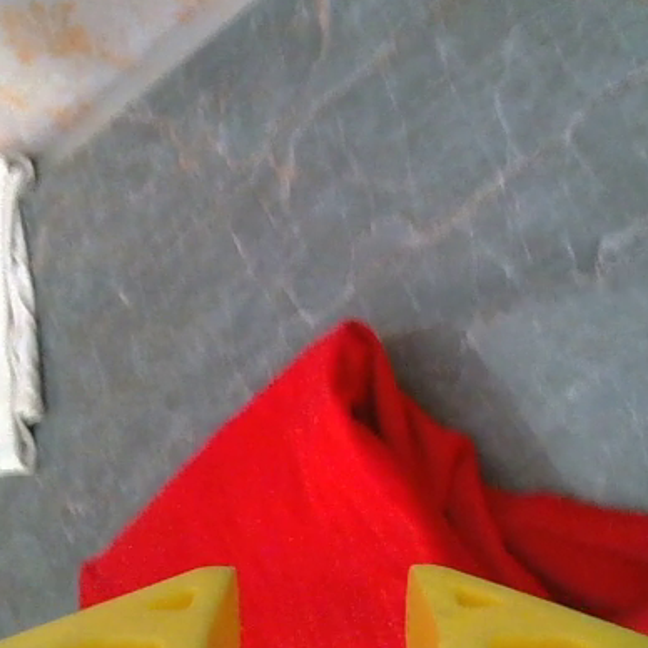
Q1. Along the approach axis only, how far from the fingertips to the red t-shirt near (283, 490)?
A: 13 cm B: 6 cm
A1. A: 13 cm

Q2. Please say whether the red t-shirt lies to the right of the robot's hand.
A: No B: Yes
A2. A: No

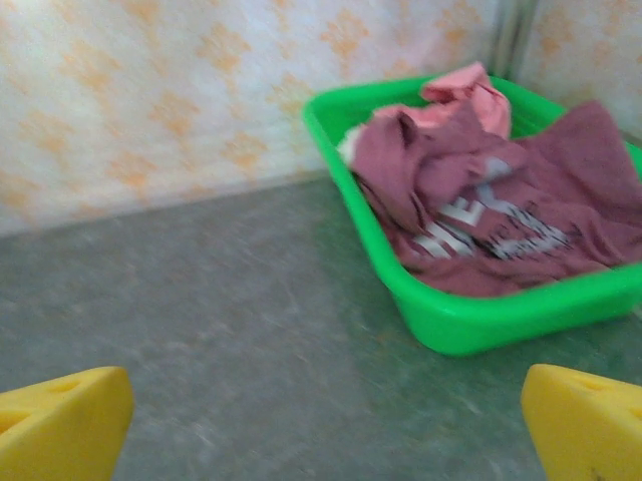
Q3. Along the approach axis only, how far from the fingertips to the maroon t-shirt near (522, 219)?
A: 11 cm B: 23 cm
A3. B: 23 cm

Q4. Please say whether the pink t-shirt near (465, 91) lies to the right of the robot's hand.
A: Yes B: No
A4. A: Yes

